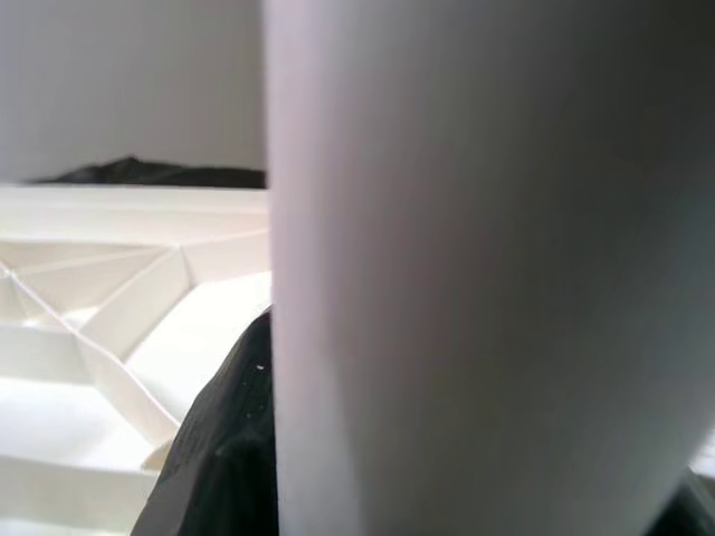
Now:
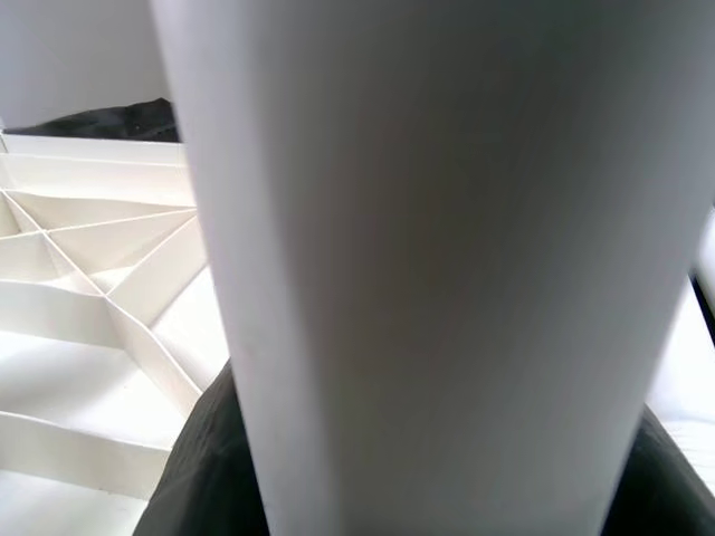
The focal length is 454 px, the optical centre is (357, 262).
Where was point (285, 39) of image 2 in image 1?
out of view
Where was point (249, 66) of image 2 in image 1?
out of view
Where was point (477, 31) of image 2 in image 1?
out of view
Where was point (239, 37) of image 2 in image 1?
out of view
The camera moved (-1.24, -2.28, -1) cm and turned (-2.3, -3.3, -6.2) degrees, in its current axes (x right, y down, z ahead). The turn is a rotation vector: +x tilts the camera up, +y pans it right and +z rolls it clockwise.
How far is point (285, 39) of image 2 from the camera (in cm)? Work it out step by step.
Match in image 1: out of view, so can't triangulate
Depth by eye ≈ 4.1 cm
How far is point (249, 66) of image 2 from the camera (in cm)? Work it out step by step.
Match in image 1: out of view, so can't triangulate
Depth by eye ≈ 4.3 cm
